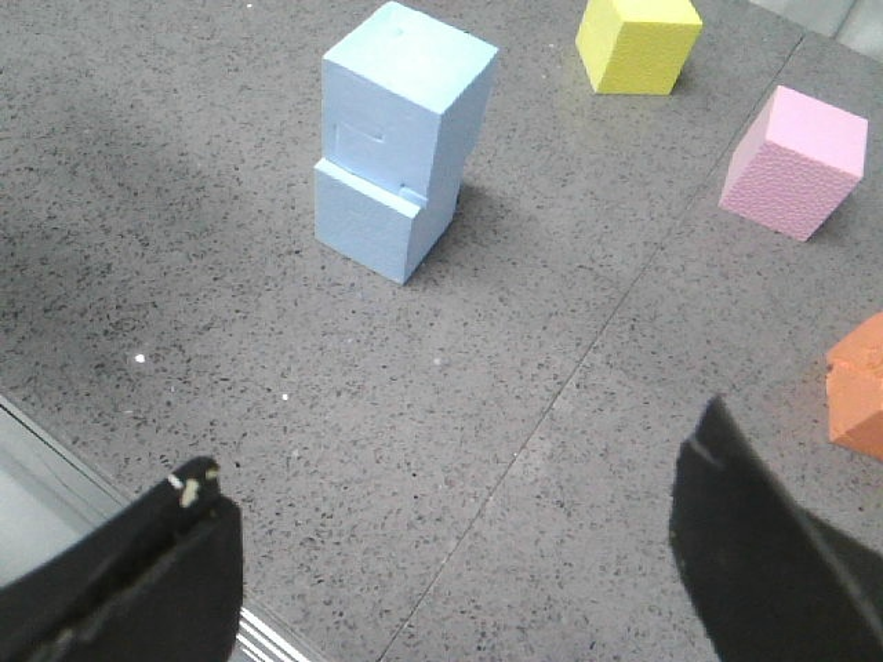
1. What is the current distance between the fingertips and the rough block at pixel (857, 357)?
Close to 0.335 meters.
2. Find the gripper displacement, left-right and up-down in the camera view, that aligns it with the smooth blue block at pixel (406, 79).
Move 0.018 meters to the left and 0.063 meters up to align with the smooth blue block at pixel (406, 79).
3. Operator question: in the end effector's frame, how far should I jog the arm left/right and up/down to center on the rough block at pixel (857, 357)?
To line the gripper up with the rough block at pixel (857, 357) in its own frame, it should move 0.220 meters to the right and 0.079 meters down.
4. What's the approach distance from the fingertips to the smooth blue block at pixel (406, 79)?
0.222 meters from the fingertips.
